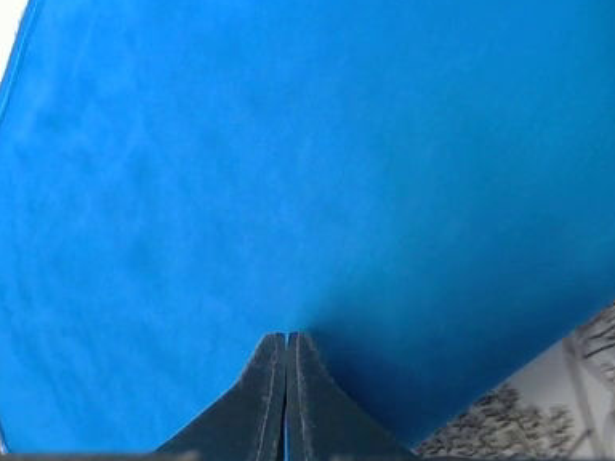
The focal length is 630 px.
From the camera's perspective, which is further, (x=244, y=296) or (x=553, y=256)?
(x=244, y=296)

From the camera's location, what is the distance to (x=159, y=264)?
8.01 inches

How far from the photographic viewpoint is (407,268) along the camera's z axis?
0.135m

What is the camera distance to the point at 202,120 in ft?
0.613

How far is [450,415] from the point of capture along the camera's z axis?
0.128 metres

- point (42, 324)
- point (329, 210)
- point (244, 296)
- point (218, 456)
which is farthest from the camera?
point (42, 324)

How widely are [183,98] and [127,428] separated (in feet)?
0.388

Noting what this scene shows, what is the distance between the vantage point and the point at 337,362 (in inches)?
5.84

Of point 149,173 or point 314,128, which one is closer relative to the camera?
point 314,128

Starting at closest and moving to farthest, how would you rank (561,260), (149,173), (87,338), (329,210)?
(561,260) < (329,210) < (149,173) < (87,338)

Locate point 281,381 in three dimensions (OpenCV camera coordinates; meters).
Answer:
(-0.005, 0.027, 0.109)

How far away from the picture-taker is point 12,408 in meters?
0.300

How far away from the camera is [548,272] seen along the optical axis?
114 millimetres

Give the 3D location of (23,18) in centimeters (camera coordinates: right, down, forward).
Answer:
(-12.5, -9.3, 27.8)

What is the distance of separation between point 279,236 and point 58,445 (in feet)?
0.551

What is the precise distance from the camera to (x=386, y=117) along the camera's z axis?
0.139m

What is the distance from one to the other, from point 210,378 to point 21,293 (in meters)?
0.148

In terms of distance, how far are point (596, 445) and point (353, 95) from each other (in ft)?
0.287

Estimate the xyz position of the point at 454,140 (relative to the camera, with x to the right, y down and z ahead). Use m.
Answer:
(0.029, -0.018, 0.127)

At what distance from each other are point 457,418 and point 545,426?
0.062 ft

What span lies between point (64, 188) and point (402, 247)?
16.7 centimetres

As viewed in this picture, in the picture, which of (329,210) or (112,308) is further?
(112,308)

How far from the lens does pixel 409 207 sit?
135 millimetres
